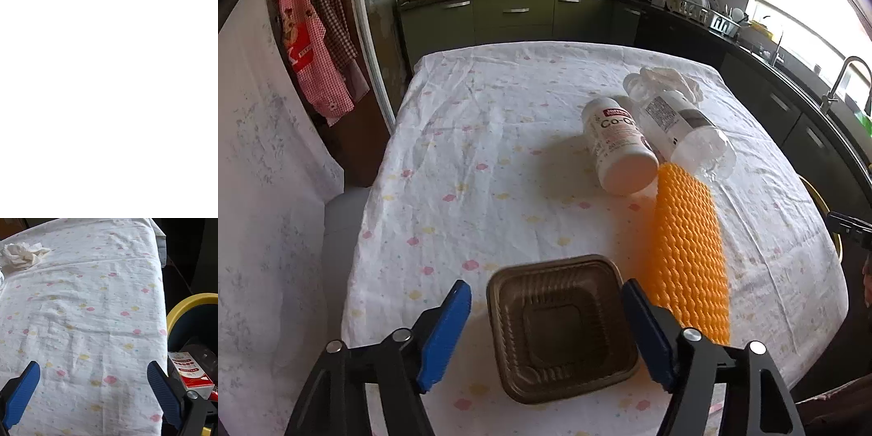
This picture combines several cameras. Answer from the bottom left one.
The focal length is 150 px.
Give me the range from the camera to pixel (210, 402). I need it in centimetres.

6.6 cm

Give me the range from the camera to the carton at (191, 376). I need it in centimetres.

20.1 cm

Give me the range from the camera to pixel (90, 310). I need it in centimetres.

18.1 cm

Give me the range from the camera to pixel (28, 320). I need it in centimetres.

18.7 cm

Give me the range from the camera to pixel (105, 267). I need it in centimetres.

22.1 cm

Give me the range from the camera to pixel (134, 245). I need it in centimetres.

24.6 cm

